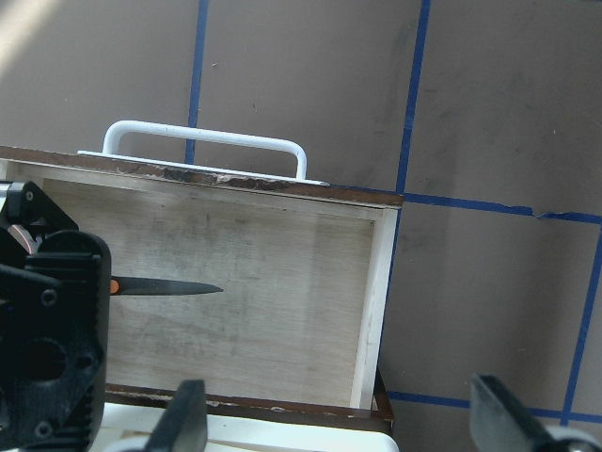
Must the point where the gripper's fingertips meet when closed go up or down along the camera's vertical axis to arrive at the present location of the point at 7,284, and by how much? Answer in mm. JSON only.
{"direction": "up", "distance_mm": 38}

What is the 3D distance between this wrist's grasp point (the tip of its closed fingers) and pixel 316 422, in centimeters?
17.0

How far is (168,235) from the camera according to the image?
1.276ft

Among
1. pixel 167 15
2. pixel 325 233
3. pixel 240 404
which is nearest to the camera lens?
pixel 240 404

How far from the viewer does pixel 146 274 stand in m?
0.390

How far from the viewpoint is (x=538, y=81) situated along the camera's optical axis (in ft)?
1.549

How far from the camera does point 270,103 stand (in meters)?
0.485

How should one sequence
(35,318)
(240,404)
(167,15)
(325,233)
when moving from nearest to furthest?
1. (35,318)
2. (240,404)
3. (325,233)
4. (167,15)

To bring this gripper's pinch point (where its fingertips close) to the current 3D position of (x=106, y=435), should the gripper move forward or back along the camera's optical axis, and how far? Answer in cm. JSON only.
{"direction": "forward", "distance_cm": 11.7}

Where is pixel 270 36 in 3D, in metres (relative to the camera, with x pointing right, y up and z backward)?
(-0.035, 0.209, -0.477)

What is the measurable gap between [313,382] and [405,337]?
0.164 metres

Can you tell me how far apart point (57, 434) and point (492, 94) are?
486 millimetres

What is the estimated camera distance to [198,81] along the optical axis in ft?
1.593

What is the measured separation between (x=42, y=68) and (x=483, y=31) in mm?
489

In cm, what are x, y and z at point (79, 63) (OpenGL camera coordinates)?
(-24.9, 18.4, -48.8)

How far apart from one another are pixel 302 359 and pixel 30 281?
0.274 metres

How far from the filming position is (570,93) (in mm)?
472

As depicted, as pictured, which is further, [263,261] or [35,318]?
[263,261]

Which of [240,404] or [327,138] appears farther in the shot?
[327,138]

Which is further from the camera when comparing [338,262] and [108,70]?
[108,70]

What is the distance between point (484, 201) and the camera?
490 millimetres

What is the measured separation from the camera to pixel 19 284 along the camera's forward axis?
152 millimetres

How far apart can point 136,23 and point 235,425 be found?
426mm

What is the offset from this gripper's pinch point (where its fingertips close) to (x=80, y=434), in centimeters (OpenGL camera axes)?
(-9.9, -2.3, -1.0)

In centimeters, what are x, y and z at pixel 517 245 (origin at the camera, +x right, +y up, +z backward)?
(24.4, -2.0, -49.4)

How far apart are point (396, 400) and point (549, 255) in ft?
0.801

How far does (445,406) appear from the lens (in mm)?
521
